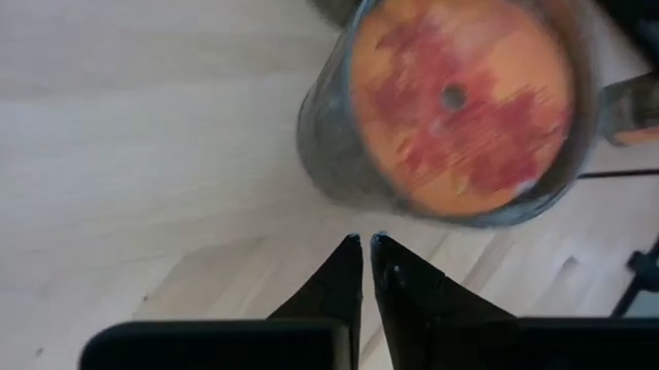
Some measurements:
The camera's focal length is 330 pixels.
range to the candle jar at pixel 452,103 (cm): 9
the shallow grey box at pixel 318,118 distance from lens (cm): Not in this picture.
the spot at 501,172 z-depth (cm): 9
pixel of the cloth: Not found.
